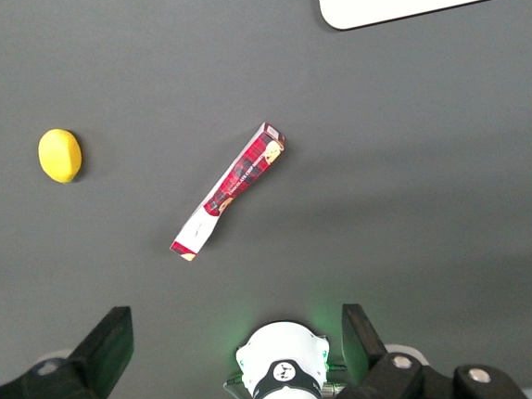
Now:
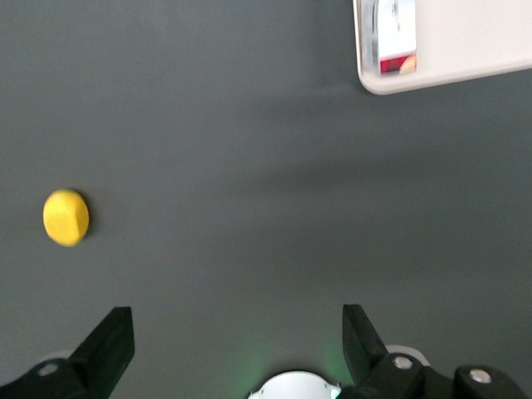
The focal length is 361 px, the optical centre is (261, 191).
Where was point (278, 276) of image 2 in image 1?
[260, 217]
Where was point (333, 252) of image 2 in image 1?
[311, 190]
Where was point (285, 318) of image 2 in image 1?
[270, 262]
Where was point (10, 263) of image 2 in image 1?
[6, 207]
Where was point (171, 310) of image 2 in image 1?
[159, 256]
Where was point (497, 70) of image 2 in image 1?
[447, 6]
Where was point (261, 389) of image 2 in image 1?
[249, 341]
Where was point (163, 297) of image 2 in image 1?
[151, 241]
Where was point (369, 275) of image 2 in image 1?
[347, 213]
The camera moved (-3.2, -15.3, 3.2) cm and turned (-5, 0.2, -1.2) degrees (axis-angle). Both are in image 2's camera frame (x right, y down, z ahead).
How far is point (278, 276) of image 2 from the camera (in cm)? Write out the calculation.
Same point in image 1: (260, 217)
Lens distortion: small
Corrected for the turn = (260, 217) rotated by (5, -0.2, 1.2) degrees = (259, 185)
Parallax in y = 185 − 276 = -91 px
Pixels from centre = 185 − 191 = -6 px
Depth = (focal length × move down − pixels from centre × move ahead) / parallax = (361 × (-15.3) − (-6) × 3.2) / (-91) = (-5523.3 − (-19.2)) / (-91) = -5504.1 / (-91) = 60.5 cm
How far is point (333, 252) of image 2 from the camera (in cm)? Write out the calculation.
Same point in image 1: (311, 190)
Lens distortion: small
Corrected for the turn = (311, 190) rotated by (5, -0.2, 1.2) degrees = (310, 159)
Parallax in y = 159 − 252 = -93 px
Pixels from centre = 159 − 191 = -32 px
Depth = (focal length × move down − pixels from centre × move ahead) / parallax = (361 × (-15.3) − (-32) × 3.2) / (-93) = (-5523.3 − (-102.4)) / (-93) = -5420.9 / (-93) = 58.3 cm
